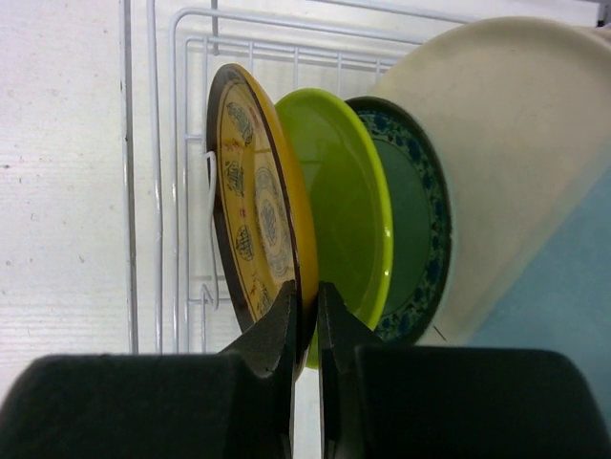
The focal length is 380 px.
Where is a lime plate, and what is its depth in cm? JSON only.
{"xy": [335, 200], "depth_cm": 17.7}
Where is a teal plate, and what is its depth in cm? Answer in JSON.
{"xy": [416, 219], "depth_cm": 18.7}
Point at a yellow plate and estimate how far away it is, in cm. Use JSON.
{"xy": [254, 219], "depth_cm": 19.5}
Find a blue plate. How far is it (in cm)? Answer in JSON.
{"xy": [563, 316], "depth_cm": 15.1}
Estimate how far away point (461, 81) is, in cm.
18.5
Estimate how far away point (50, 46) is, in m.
0.234
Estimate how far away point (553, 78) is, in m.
0.150
